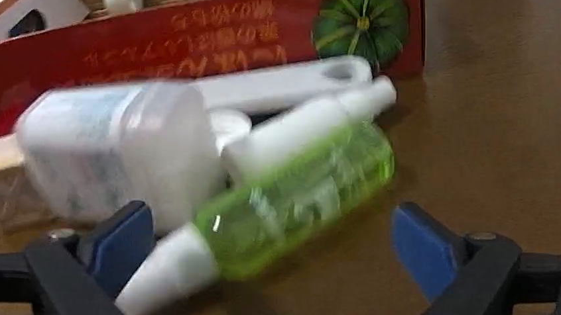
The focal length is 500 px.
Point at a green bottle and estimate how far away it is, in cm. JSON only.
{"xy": [260, 221], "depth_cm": 18.2}
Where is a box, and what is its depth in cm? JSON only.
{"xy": [227, 0], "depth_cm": 27.8}
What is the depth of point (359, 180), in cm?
20.2
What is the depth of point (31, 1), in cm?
42.1
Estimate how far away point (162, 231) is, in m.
0.207
